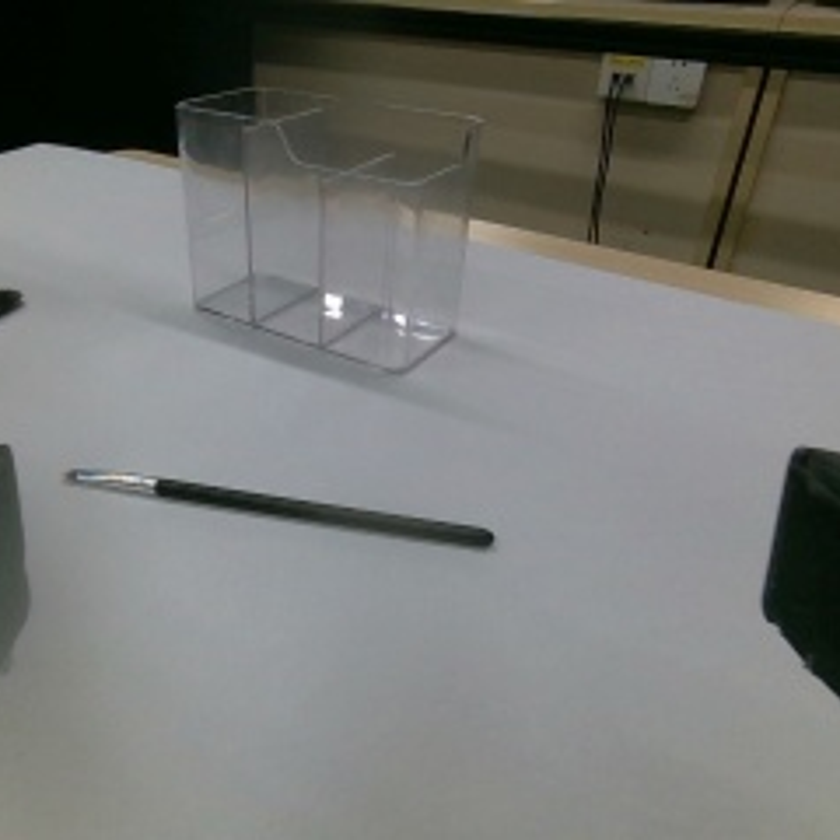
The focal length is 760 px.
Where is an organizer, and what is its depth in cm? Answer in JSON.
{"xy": [327, 180], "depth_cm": 30.8}
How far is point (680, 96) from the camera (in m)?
1.31
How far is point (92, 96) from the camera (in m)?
1.15
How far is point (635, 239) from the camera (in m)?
1.48
